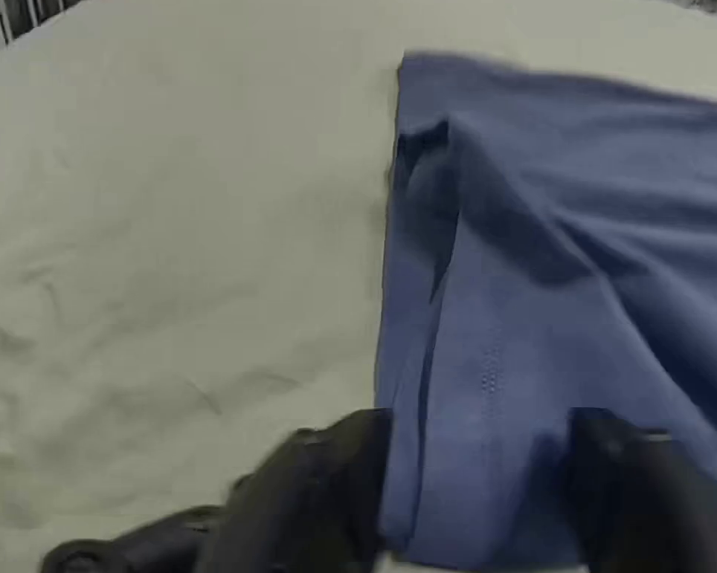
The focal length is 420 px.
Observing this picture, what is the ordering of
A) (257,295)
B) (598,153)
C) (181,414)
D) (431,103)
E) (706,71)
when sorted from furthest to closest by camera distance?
(706,71)
(431,103)
(598,153)
(257,295)
(181,414)

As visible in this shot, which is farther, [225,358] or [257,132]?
[257,132]

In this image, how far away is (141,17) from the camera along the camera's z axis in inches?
17.75

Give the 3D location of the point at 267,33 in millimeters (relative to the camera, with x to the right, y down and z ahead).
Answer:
(-100, -229, 350)

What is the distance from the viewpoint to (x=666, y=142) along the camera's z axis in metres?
0.194

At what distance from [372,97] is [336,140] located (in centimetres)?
5.5

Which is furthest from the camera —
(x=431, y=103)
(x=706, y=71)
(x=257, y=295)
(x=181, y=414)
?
(x=706, y=71)

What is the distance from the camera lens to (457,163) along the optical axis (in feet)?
0.595

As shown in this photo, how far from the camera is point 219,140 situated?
0.751 feet

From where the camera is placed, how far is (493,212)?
174mm

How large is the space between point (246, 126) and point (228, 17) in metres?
0.272

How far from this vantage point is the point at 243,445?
122 mm

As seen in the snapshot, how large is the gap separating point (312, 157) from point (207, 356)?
0.117m

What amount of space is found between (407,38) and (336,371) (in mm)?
316

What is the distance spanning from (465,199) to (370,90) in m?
0.128

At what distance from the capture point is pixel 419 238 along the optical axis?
172 mm

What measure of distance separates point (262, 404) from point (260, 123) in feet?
0.561

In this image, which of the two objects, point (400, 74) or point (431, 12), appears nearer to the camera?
point (400, 74)

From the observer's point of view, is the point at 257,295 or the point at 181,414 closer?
the point at 181,414

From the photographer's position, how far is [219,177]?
0.206 m

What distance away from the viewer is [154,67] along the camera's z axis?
12.47 inches

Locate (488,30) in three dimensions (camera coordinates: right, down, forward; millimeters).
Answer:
(116, -253, 350)

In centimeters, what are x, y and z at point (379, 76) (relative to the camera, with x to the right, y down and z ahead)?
(0.9, -14.6, 27.3)
